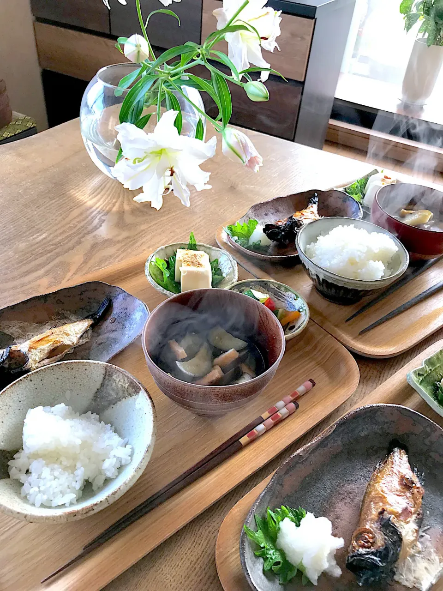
1. Can you tell me which is farther away, the block of tofu located at (x=193, y=269) or the dark ceramic fish plate located at (x=288, y=208)?
The dark ceramic fish plate.
2. Tell me the actual length of the small dish of tofu with greens located at (x=189, y=267). Round it. Spell it out.
Four inches.
3. How wide does the dark soup bowl with eggplant located at (x=212, y=348) measure? Round it. Spell it out.
Five inches.
4. For a 0.8 inches opening, is the block of tofu located at (x=193, y=269) narrow enough? Return a boolean.
False
